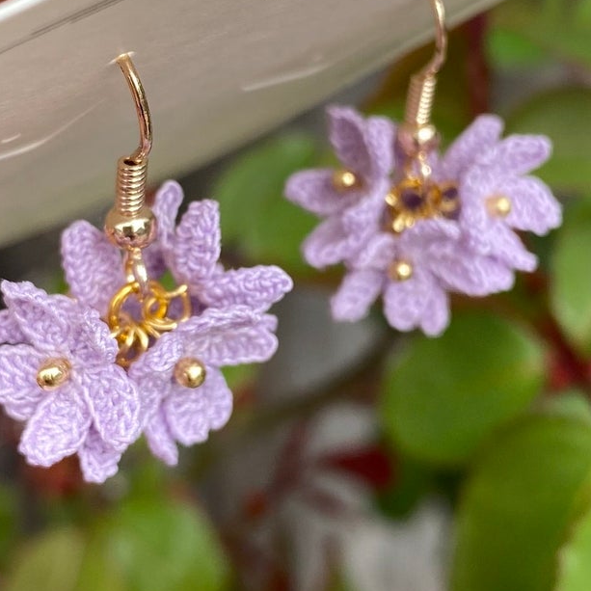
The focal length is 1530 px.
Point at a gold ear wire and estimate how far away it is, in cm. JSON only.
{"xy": [133, 174], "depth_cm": 11.9}
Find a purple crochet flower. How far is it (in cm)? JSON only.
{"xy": [425, 215], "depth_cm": 14.4}
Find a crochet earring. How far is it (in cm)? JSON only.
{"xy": [130, 327], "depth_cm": 12.6}
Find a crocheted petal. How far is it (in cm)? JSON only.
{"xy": [470, 270], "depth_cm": 14.3}
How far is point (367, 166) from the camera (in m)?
0.14
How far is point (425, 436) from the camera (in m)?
0.20
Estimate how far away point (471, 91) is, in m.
0.19
